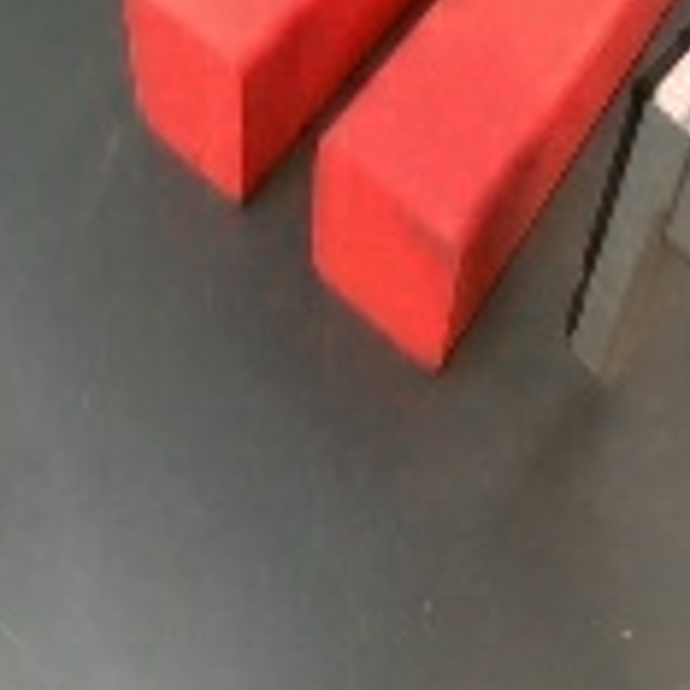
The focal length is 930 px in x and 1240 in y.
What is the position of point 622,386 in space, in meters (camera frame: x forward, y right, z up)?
(0.144, 0.043, -0.005)

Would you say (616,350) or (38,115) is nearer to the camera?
(616,350)

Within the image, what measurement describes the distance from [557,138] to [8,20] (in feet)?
0.33

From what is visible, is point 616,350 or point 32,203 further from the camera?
point 32,203

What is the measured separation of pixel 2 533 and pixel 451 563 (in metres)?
0.06

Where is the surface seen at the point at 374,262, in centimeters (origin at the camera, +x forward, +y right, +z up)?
(13.6, 0.4, 0.9)

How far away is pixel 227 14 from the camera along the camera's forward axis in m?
0.14

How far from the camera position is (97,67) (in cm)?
16.6

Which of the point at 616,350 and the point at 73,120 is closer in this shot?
the point at 616,350

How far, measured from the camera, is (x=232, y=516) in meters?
0.13

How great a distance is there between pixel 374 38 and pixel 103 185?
54 millimetres

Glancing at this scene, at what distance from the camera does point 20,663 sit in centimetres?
12.0

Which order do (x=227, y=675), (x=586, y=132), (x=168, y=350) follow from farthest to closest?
(x=586, y=132) → (x=168, y=350) → (x=227, y=675)

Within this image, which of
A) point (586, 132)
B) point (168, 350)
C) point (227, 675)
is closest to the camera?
point (227, 675)

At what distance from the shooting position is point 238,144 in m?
0.14

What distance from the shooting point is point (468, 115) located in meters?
0.13

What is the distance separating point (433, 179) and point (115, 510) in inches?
2.21

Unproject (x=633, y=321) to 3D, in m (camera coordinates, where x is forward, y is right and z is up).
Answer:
(0.127, 0.040, 0.003)

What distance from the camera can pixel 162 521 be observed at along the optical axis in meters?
0.13

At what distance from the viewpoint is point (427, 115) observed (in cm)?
13.2

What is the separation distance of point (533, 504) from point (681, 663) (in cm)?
2.5

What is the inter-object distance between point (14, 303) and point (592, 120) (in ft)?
0.33

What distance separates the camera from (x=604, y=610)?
12.9 centimetres
